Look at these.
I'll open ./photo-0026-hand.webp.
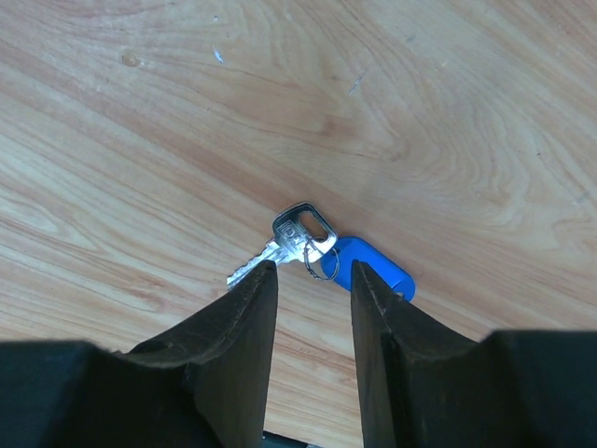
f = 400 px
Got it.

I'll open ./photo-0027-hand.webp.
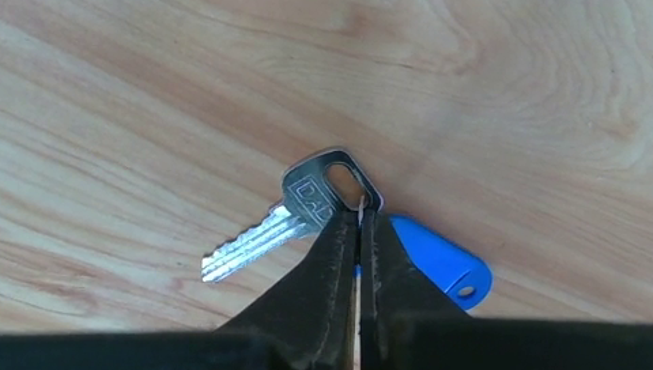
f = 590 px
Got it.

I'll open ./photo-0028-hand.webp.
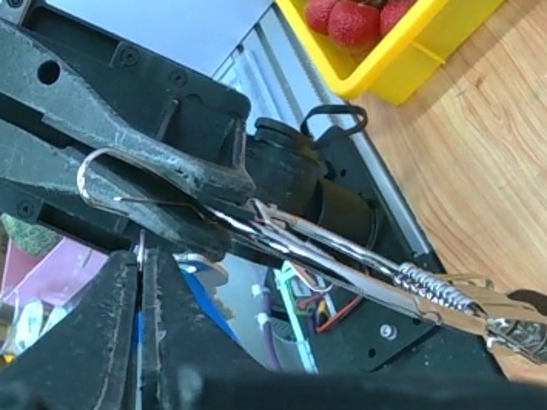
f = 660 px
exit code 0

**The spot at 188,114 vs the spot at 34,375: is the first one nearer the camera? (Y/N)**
N

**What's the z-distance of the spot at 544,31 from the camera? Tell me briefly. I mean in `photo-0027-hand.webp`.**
Somewhere near 131 mm.

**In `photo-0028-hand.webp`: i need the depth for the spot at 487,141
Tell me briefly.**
I'd estimate 469 mm.

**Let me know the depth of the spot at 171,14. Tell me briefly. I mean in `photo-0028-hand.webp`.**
I'd say 693 mm.

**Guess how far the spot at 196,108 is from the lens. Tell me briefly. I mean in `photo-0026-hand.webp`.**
136 mm from the camera.

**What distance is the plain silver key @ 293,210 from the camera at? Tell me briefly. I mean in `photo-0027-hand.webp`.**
The depth is 150 mm.

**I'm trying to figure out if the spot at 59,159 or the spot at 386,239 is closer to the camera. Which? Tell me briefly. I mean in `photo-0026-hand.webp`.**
The spot at 59,159 is closest.

